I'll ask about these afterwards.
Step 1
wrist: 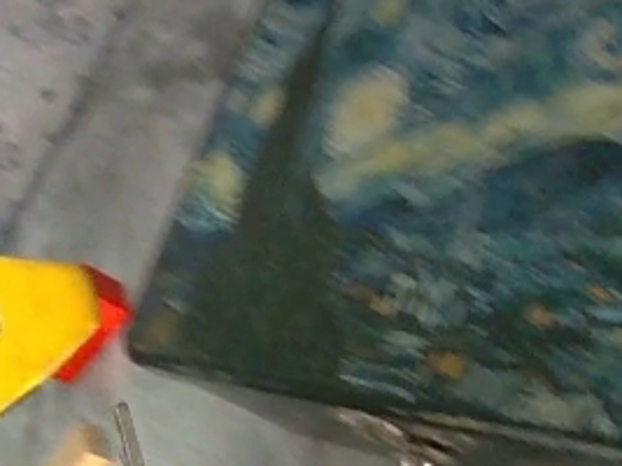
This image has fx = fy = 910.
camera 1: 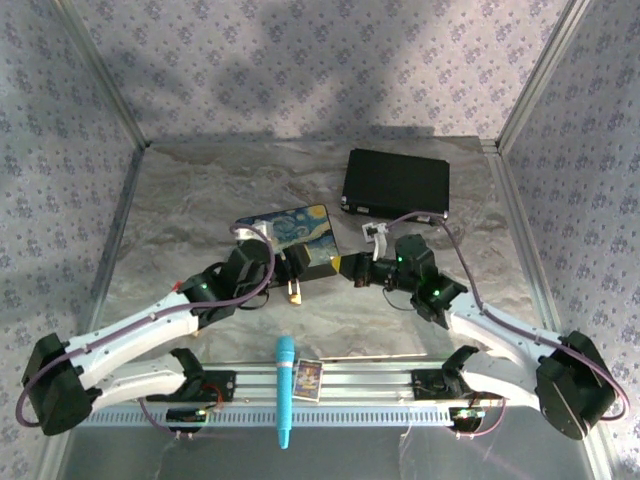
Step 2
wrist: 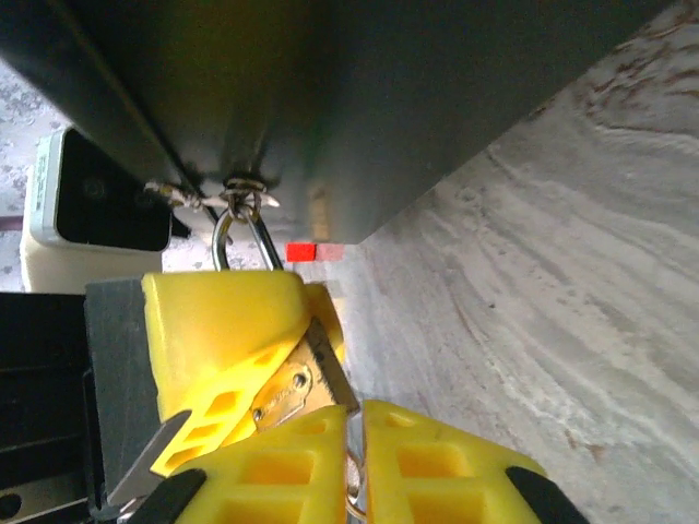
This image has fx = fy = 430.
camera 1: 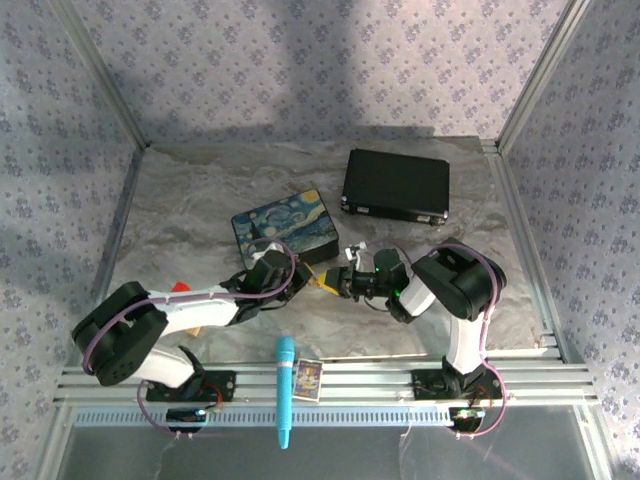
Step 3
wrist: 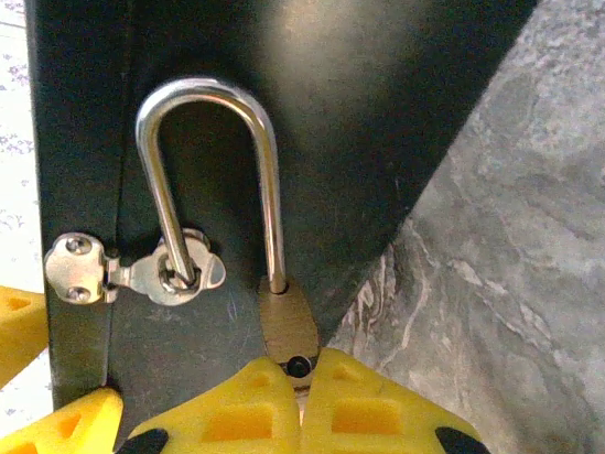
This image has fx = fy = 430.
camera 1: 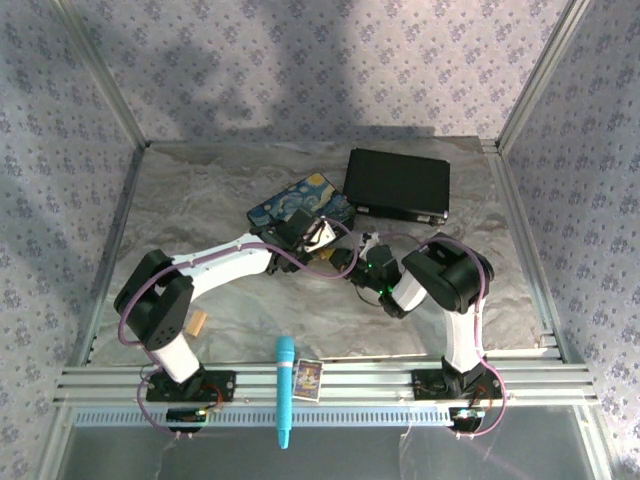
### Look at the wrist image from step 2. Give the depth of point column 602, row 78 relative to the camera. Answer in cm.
9.2 centimeters

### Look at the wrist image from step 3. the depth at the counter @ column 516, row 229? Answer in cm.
8.3 centimeters

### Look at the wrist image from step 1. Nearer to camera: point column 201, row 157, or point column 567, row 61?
Point column 567, row 61

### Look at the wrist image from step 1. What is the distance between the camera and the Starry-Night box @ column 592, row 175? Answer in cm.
21.2 centimeters

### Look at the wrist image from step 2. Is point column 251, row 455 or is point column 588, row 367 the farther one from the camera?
Point column 588, row 367

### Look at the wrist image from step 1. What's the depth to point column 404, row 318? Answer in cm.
23.2 centimeters

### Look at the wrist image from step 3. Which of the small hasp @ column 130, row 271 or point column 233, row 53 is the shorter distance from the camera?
Point column 233, row 53

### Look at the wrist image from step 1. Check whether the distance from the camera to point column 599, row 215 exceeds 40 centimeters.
No

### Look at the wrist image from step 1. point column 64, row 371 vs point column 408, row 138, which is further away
Point column 64, row 371

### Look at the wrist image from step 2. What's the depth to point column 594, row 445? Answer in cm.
9.7 centimeters

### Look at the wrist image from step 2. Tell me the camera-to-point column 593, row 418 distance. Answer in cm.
9.8 centimeters

